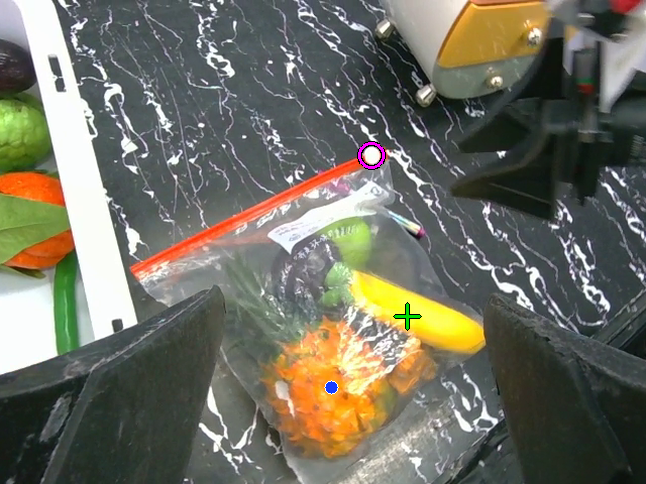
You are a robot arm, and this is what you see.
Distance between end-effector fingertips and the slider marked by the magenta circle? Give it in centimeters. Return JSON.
{"value_cm": 35.2}
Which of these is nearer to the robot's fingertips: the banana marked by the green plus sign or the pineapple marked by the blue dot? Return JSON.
{"value": "pineapple"}
